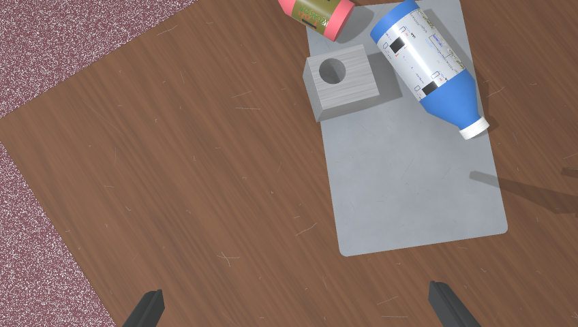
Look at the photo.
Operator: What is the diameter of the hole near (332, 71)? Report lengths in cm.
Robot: 3 centimetres
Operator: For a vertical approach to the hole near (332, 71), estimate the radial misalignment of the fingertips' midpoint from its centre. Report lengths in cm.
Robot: 19 centimetres
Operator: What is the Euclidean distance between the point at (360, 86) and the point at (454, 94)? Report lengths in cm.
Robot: 11 centimetres
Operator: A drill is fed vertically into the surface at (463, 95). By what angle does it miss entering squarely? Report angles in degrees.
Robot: 29 degrees
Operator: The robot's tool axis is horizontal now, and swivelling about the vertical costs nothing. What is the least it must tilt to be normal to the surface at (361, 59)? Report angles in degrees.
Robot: 90 degrees
